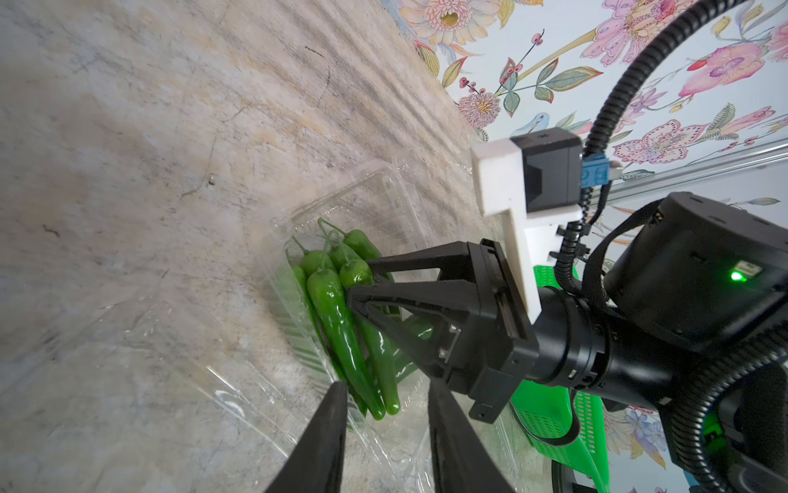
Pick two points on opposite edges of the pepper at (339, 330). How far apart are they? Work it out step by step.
Physical span ≈ 8.2 cm
Endpoints: (318, 269), (364, 401)
Span in pixels = √((364 - 318)² + (401 - 269)²) = 140 px
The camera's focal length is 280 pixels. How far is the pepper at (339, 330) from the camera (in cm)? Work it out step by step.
Depth = focal length · physical span / span in pixels = 280 · 8.2 / 140 = 16.4 cm
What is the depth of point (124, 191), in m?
0.136
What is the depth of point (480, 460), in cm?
6.2
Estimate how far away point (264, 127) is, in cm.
20.2
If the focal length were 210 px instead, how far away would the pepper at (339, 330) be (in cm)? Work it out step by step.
Depth = focal length · physical span / span in pixels = 210 · 8.2 / 140 = 12.3 cm
